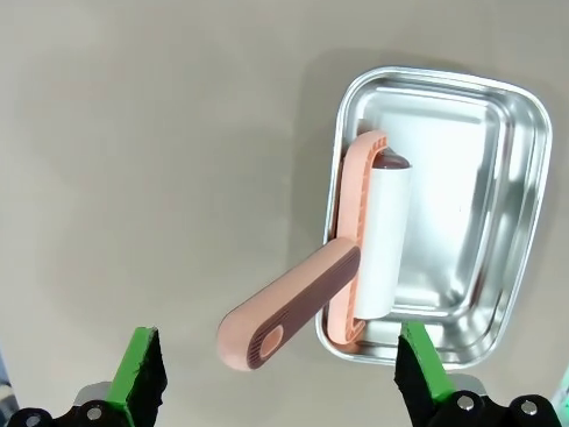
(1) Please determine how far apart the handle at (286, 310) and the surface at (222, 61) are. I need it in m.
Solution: ~0.180 m.
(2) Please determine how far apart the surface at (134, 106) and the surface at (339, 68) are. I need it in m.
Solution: ~0.150 m.
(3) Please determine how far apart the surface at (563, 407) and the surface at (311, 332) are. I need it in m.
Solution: ~0.467 m.
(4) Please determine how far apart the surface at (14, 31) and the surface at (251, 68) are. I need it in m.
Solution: ~0.213 m.
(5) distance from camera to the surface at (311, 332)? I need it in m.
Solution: ~0.330 m.
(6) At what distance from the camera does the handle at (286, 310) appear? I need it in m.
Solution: ~0.182 m.
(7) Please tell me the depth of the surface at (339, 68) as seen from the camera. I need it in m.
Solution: ~0.268 m.
